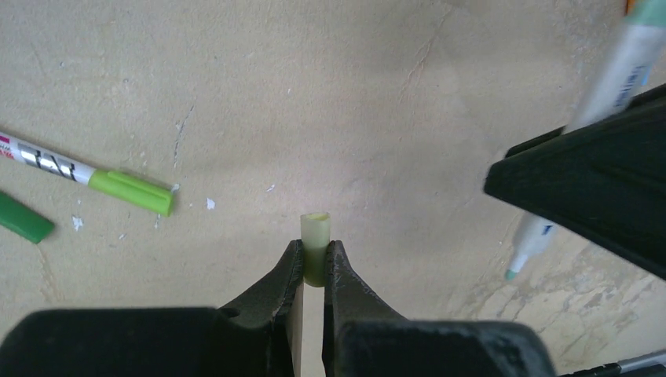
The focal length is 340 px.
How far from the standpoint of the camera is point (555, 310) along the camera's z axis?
1.061 ft

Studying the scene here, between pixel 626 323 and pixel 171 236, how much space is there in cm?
45.8

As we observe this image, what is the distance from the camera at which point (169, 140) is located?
0.185 m

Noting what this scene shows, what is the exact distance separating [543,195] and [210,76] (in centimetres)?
16.6

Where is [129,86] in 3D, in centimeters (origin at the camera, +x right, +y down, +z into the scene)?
(-10.6, -5.4, 17.2)

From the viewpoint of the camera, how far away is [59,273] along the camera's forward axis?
0.193m

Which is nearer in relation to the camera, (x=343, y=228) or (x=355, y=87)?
(x=355, y=87)

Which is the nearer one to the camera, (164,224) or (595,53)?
(164,224)

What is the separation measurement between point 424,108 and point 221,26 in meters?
0.128

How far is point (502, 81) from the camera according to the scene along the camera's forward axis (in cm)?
22.6

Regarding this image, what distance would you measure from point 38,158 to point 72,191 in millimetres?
24

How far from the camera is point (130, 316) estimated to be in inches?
1.33

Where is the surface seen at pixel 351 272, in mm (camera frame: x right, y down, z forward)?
(4, 25, 104)

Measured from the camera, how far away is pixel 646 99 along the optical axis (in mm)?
107

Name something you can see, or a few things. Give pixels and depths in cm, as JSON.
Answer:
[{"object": "lime-ended pen", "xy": [118, 184], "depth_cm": 17.7}]

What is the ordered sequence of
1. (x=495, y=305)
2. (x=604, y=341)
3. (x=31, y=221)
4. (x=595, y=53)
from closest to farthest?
(x=31, y=221), (x=595, y=53), (x=495, y=305), (x=604, y=341)

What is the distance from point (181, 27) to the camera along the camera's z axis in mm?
169

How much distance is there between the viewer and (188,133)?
0.612ft
